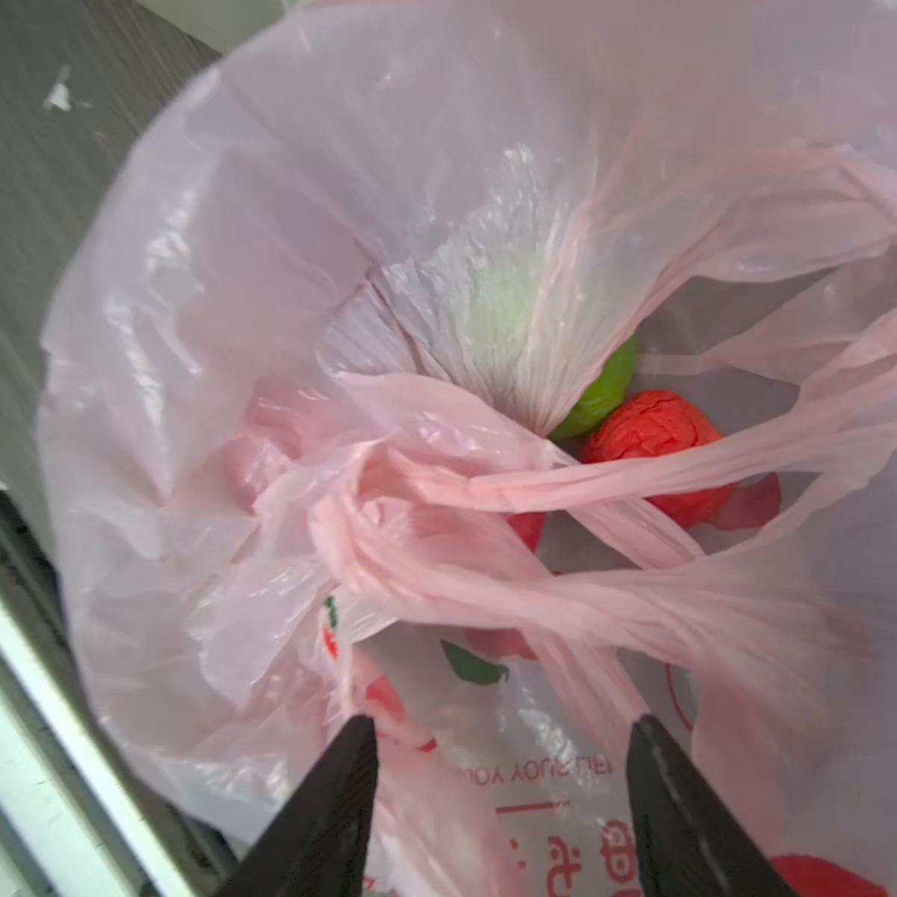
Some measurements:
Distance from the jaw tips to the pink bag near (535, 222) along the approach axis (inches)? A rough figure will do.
3 inches
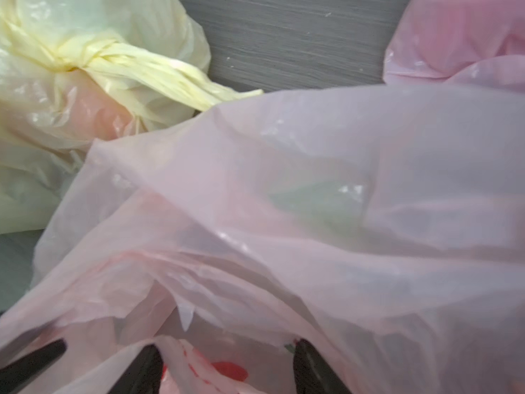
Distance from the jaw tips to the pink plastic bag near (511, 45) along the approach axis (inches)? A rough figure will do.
4 inches
